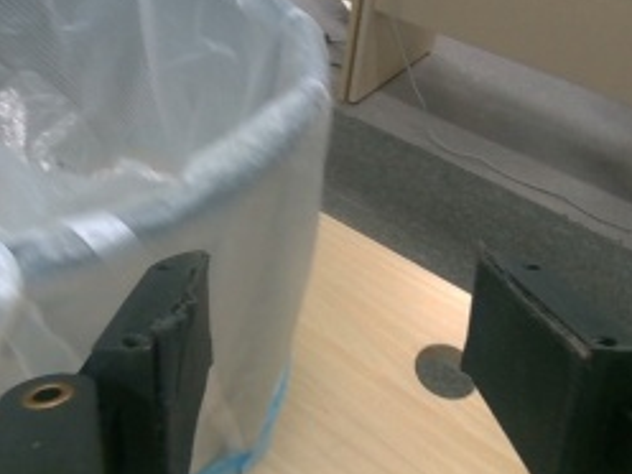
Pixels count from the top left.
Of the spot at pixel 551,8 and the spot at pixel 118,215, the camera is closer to the spot at pixel 118,215.
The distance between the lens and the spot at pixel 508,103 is 1967 mm.
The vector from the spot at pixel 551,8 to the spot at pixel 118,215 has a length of 1488 mm.
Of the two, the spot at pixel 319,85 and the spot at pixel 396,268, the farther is the spot at pixel 396,268.
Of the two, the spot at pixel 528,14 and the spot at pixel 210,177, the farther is the spot at pixel 528,14.
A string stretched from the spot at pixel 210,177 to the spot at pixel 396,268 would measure 367 mm.
